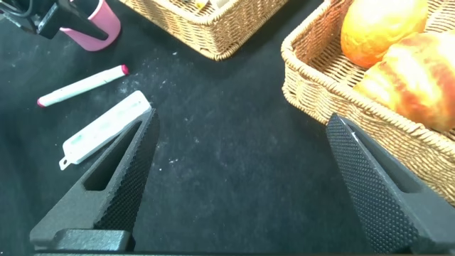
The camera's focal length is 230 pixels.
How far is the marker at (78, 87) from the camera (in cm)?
37.0
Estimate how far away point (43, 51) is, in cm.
44.7
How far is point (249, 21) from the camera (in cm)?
31.7
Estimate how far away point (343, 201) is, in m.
0.213
